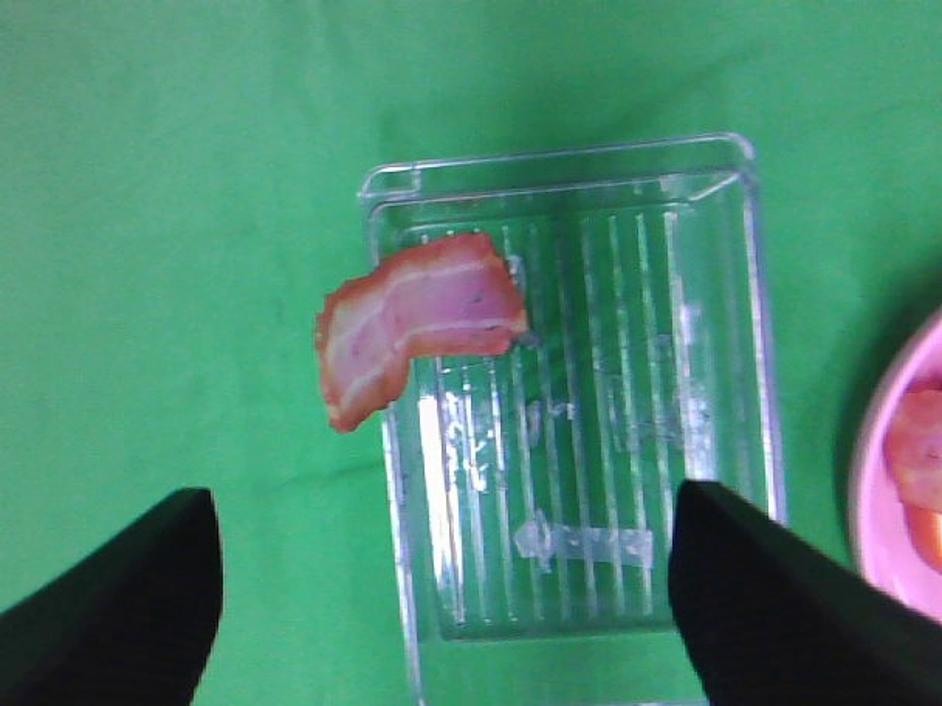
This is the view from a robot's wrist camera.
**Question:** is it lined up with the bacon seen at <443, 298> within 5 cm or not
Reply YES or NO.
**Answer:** YES.

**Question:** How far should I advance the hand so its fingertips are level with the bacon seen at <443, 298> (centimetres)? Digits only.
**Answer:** 18.9

